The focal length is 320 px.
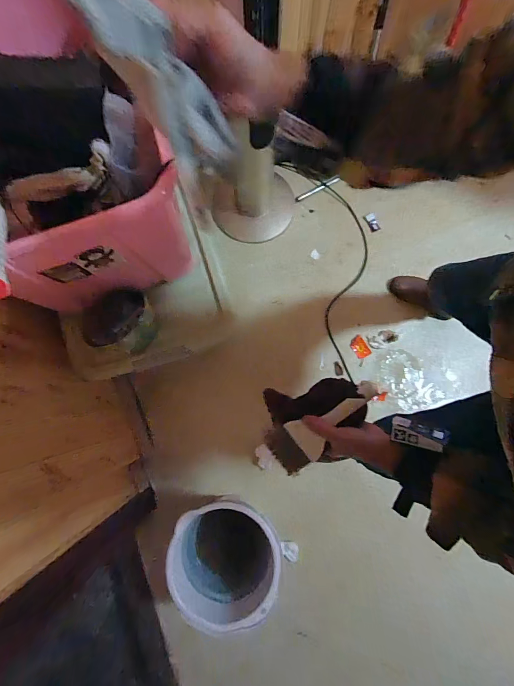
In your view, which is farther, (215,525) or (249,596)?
(215,525)

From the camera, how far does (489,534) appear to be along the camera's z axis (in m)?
0.366

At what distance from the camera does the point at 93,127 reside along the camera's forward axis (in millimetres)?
564

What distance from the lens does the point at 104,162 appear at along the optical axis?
52.6 cm

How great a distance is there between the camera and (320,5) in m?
0.895

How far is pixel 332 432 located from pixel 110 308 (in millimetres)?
512

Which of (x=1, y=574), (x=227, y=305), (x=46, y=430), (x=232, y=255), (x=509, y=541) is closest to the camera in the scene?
(x=509, y=541)

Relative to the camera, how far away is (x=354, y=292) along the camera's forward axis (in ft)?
3.943

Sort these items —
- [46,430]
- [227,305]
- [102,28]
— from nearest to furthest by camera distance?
[102,28]
[46,430]
[227,305]

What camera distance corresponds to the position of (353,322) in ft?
3.839

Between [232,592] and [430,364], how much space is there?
3.068ft

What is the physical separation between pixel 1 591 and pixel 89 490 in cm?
25.8

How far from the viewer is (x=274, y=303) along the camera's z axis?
1194mm

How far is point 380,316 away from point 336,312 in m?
0.162

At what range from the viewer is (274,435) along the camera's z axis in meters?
0.519

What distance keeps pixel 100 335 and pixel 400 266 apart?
3.435 feet

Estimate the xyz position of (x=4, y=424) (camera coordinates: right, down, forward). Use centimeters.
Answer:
(-44.1, 14.1, 56.9)

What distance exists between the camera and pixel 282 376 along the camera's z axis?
1.107 meters

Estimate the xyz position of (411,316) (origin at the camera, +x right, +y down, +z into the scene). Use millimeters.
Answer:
(562, -100, 1155)

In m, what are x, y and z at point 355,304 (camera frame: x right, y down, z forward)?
(0.372, -0.145, 1.191)

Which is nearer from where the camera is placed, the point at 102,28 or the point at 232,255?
the point at 102,28

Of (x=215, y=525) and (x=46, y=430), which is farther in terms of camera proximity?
(x=215, y=525)

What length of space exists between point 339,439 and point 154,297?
52.9 cm
